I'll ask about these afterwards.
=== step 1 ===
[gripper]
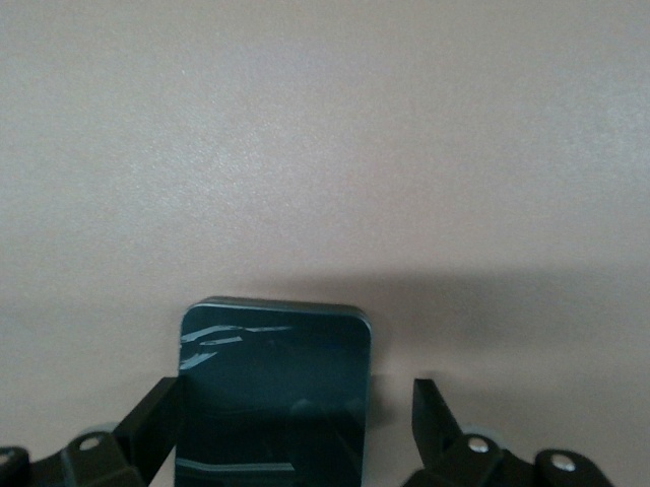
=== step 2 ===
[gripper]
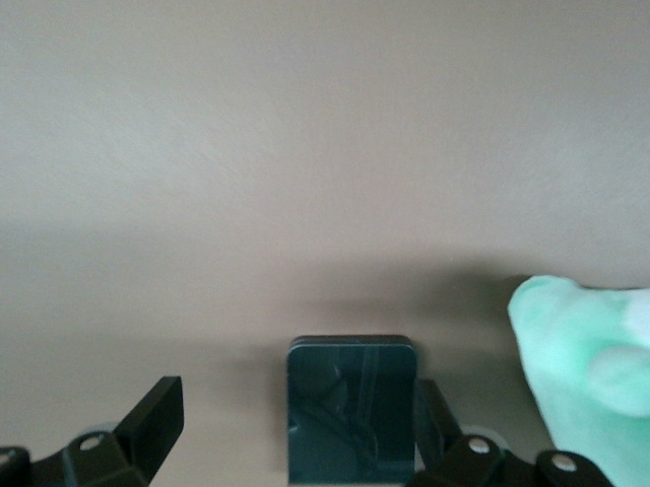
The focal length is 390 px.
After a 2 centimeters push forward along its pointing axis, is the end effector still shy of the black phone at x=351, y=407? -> yes
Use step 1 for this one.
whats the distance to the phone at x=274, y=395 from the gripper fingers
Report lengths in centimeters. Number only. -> 1.8
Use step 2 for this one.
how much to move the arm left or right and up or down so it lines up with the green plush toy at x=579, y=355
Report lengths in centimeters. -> right 11.2, then up 1.6
